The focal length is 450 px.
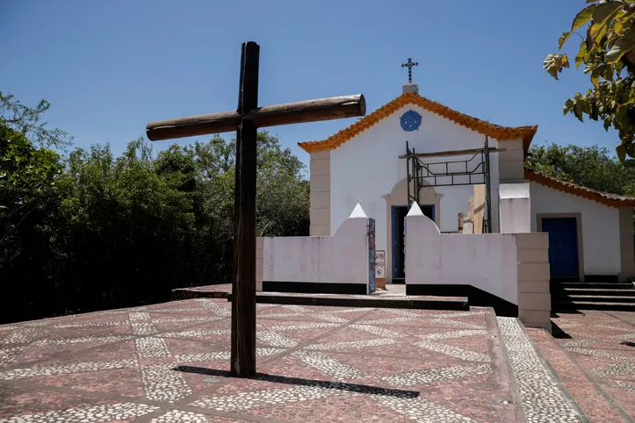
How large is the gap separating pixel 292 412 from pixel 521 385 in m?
1.91

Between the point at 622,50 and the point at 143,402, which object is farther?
the point at 143,402

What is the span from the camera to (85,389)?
10.7 ft

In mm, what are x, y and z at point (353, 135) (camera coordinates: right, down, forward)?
(1127, -2377, 14047)

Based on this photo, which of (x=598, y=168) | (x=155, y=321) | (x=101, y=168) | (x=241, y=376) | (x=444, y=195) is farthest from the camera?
(x=598, y=168)

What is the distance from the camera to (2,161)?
11.4m

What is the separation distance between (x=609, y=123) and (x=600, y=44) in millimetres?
912

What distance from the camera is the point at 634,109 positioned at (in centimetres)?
269

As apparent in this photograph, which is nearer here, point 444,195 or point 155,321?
point 155,321

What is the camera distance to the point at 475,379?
351 centimetres

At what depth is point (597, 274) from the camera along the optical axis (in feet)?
43.5

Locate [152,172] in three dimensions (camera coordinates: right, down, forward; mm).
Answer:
(-6322, -1496, 17188)

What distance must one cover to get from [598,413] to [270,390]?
100 inches

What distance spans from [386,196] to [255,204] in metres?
9.85

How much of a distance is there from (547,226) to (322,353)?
1174 cm

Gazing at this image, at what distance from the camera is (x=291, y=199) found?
2544cm

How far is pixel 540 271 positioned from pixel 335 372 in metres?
5.56

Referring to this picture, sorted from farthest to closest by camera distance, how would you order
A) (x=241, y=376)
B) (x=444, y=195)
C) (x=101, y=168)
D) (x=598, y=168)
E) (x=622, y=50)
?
(x=598, y=168) > (x=101, y=168) > (x=444, y=195) > (x=241, y=376) > (x=622, y=50)

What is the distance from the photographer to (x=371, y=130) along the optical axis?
45.8 ft

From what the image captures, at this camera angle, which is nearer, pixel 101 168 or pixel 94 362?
pixel 94 362

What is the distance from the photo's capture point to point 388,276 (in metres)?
13.2

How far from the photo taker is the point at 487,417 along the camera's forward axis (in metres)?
2.70

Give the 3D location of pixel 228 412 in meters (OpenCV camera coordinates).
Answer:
(-0.55, 1.25, 2.78)
